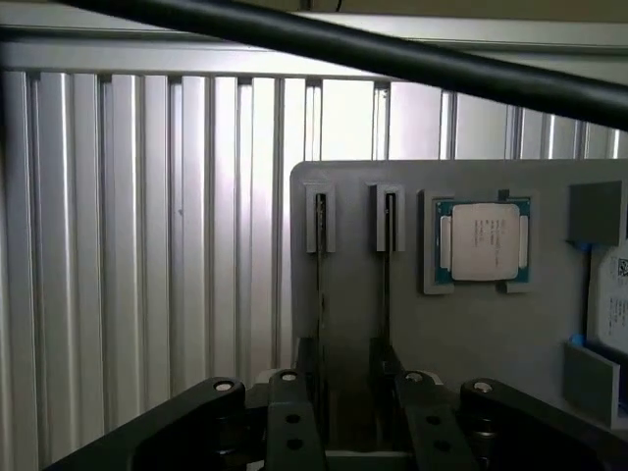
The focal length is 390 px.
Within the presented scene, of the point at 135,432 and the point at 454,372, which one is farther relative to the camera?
the point at 454,372

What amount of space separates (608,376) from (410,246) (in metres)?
0.118

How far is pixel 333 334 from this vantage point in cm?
22.4

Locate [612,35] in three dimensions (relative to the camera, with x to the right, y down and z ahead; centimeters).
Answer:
(17.3, -11.8, 22.2)

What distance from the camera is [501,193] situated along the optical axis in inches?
8.57

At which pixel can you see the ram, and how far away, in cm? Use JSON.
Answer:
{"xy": [320, 294], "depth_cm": 21.8}

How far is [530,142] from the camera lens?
227 mm

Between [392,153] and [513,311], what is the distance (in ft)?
0.386

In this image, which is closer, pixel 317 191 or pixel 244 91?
pixel 317 191

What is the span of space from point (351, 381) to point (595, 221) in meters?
0.159

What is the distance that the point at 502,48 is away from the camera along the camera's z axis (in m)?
0.224

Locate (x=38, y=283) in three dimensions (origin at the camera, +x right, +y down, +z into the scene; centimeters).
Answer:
(-16.3, 2.6, 22.7)

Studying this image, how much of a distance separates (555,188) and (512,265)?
2.15 inches

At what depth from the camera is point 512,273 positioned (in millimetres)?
211

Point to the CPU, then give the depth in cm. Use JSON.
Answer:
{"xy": [481, 240], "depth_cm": 20.9}

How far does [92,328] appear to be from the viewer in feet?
0.752

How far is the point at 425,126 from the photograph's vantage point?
22.4 centimetres

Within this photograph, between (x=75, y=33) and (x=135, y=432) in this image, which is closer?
(x=135, y=432)

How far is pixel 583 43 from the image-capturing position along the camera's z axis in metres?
0.222
